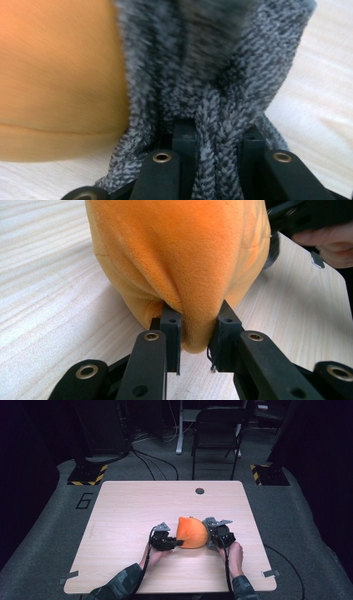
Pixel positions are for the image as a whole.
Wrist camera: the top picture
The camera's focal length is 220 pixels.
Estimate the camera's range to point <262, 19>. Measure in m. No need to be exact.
~0.08 m
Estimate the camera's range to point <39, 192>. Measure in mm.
~121 mm
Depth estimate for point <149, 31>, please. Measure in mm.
~76 mm
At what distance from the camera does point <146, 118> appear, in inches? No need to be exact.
~3 in
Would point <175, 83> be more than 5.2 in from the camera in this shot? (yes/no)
no
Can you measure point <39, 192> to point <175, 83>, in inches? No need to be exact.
~4 in
